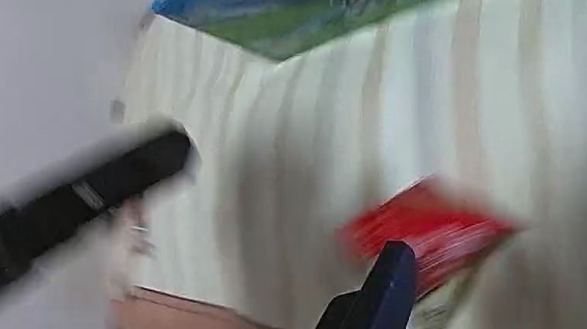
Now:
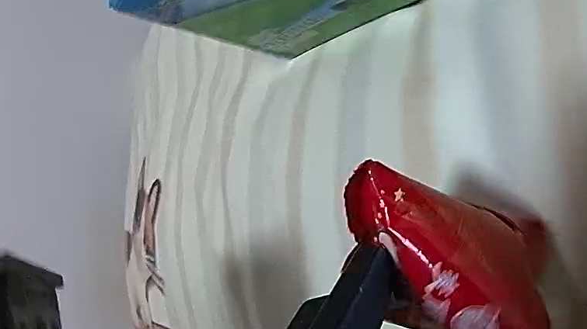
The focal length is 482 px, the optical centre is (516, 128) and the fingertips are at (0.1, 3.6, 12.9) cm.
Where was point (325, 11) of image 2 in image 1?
[313, 26]
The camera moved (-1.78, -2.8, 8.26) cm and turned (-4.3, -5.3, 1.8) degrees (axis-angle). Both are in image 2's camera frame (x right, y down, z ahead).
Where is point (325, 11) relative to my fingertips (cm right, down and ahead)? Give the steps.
In image 1: (313, 26)
Lens distortion: too large to triangulate
Depth ≈ 20.1 cm
Right of the camera ≈ -8.6 cm
Down from the camera ≈ -5.3 cm
Offset = (right, down, depth) − fingertips = (-8.6, -5.3, 20.1) − (0.1, 3.6, 12.9) = (-8.7, -8.9, 7.2) cm
Between the fingers? no
